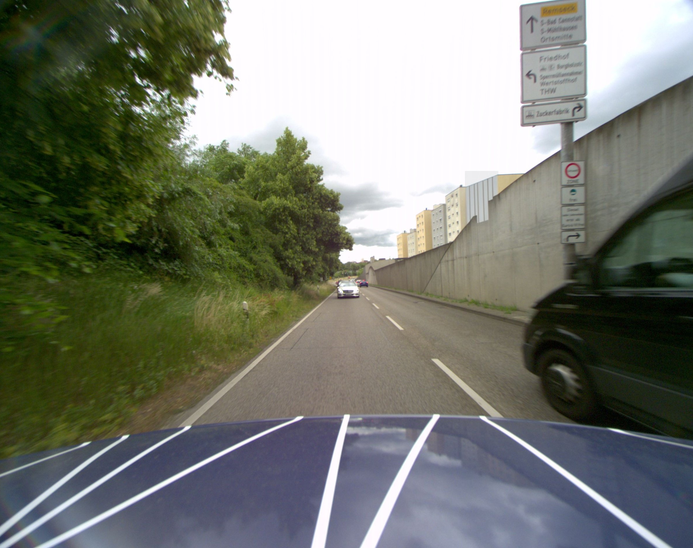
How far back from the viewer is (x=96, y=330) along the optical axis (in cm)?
410

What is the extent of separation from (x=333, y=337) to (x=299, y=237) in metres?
13.5

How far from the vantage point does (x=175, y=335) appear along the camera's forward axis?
496 centimetres

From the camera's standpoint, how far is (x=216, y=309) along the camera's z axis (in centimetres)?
742

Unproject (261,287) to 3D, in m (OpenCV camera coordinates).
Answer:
(-4.49, 0.71, 14.11)

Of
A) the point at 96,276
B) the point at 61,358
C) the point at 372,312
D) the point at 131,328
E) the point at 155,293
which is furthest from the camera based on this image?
the point at 372,312

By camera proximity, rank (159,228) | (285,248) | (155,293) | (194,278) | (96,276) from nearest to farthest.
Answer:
1. (155,293)
2. (96,276)
3. (159,228)
4. (194,278)
5. (285,248)

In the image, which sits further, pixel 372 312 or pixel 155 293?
pixel 372 312

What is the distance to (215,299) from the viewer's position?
8543 mm

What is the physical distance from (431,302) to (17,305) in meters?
15.8

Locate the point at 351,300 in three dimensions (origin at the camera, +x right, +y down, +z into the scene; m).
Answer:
(0.47, 2.08, 20.27)

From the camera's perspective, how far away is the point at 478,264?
12.1 metres

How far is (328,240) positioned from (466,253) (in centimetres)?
1038

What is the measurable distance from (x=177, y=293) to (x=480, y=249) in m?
11.7

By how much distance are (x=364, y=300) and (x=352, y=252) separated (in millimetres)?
4759

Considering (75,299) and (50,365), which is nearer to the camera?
(50,365)

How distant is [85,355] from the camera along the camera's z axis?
3.47 m

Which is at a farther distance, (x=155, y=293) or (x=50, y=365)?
(x=155, y=293)

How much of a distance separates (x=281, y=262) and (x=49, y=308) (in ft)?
46.0

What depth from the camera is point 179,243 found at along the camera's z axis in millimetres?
7671

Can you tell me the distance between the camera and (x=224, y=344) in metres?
5.73

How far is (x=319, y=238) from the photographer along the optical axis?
66.5 ft

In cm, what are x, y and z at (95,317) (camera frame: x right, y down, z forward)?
(-406, 70, 431)
